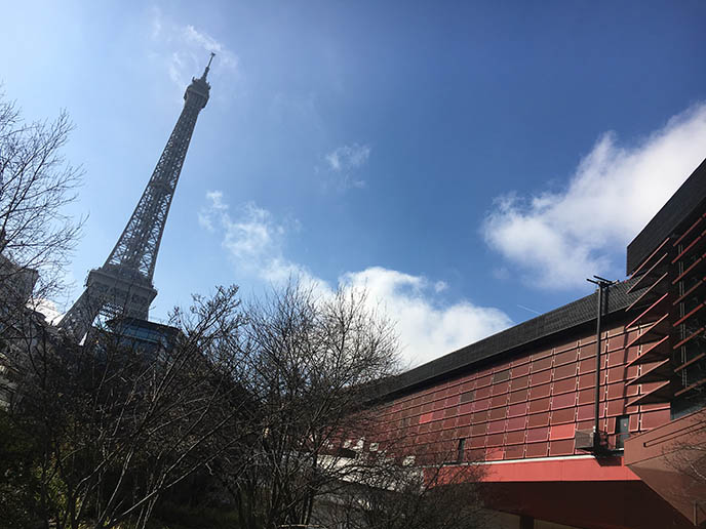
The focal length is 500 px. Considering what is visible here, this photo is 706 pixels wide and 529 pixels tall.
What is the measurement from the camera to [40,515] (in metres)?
5.89

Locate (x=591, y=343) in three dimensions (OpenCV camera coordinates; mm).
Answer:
(10658, 3553, 22125)

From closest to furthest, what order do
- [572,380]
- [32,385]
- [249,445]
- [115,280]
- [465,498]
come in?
[32,385] → [249,445] → [465,498] → [572,380] → [115,280]

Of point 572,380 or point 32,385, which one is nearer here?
point 32,385

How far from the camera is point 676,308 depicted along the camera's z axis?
16609 millimetres

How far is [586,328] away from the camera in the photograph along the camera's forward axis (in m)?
22.7

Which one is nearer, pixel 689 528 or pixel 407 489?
pixel 407 489

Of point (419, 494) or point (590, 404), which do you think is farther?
point (590, 404)

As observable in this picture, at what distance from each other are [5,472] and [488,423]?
71.1 feet

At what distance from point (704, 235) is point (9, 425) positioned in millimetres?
21008

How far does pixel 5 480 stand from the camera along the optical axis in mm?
12539

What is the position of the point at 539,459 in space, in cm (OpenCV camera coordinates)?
(790, 829, 2102)

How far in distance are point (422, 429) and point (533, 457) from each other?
1253 centimetres

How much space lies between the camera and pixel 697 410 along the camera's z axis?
41.5 ft

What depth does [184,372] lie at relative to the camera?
8719 millimetres

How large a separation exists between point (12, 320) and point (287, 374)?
6334 millimetres

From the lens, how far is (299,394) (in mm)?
13516

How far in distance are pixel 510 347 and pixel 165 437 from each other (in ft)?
69.9

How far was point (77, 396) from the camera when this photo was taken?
30.9 feet

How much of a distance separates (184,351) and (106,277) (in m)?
71.6

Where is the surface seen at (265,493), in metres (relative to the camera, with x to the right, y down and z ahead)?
(-2.62, 6.86, 14.80)

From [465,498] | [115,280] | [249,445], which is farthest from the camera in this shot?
[115,280]

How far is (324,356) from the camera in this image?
1408cm
